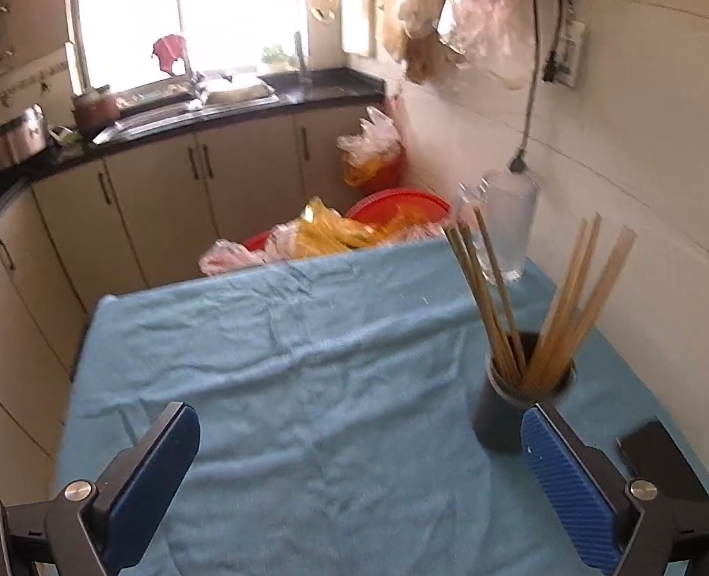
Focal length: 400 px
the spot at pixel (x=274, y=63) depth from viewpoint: 166 cm
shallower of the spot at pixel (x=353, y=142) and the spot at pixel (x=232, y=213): the spot at pixel (x=353, y=142)
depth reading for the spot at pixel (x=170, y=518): 30 cm
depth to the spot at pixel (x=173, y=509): 30 cm
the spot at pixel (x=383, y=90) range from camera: 135 cm
